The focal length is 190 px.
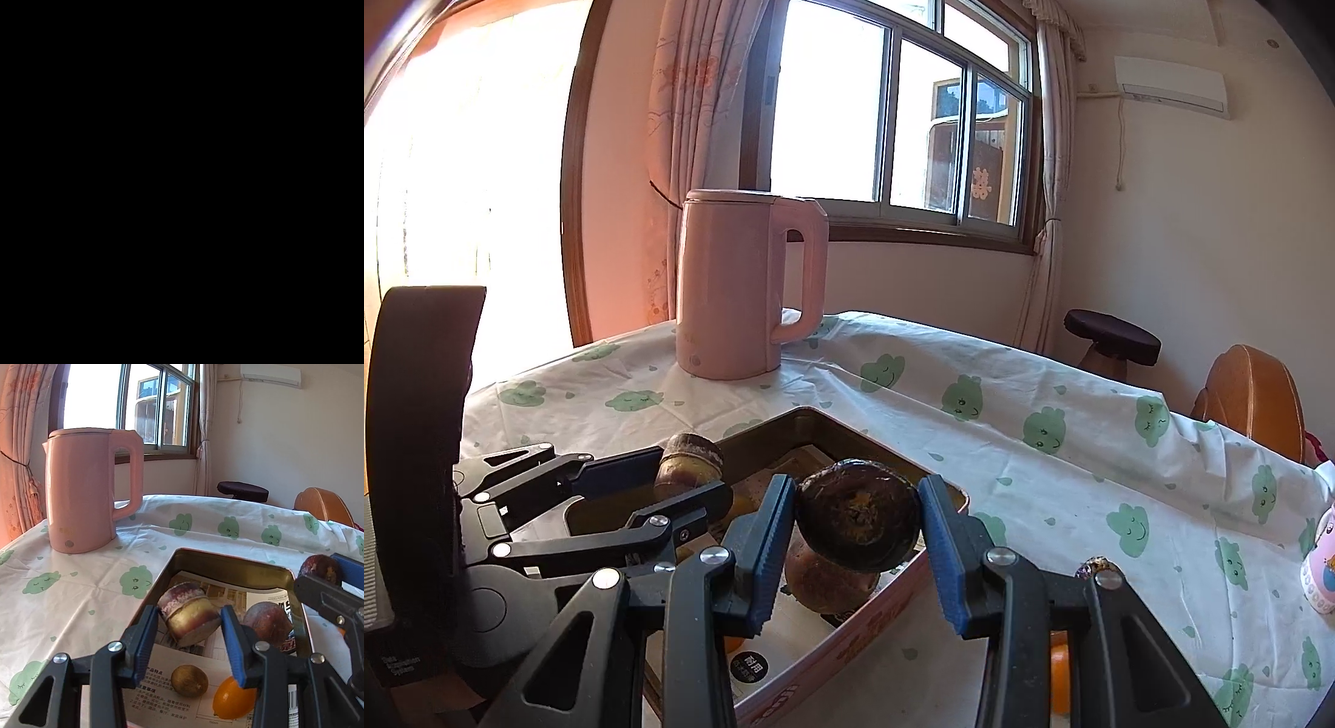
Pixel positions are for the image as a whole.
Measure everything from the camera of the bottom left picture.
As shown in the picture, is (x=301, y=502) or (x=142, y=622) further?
(x=301, y=502)

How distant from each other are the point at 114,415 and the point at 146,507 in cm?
122.6

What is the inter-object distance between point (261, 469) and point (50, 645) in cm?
259.8

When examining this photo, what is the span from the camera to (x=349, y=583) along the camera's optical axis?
96 mm

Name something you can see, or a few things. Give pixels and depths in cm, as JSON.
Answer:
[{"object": "orange kumquat", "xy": [233, 698], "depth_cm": 9.3}, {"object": "gold tin tray", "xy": [225, 559], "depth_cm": 22.8}, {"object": "pink electric kettle", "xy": [92, 489], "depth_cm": 28.2}, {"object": "whole reddish-brown passion fruit", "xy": [267, 624], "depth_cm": 13.6}, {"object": "tablecloth", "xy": [86, 577], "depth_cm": 24.3}, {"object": "small brown-green fruit", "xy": [189, 680], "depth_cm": 11.0}]

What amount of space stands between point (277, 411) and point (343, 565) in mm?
2644

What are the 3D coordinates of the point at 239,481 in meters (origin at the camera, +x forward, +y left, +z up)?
(2.370, -0.759, 0.875)

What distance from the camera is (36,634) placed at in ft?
0.485

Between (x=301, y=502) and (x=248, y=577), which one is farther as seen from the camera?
(x=301, y=502)

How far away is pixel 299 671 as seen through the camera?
0.183 ft

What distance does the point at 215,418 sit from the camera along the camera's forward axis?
212.4 centimetres

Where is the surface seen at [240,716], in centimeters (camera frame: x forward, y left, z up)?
(9.0, -4.1, -12.0)

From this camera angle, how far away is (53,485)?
25.1 centimetres

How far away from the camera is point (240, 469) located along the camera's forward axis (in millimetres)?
2292

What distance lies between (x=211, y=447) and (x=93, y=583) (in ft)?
8.310

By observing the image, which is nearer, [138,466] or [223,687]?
[223,687]

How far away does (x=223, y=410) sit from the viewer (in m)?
2.029

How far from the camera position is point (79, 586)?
226 millimetres
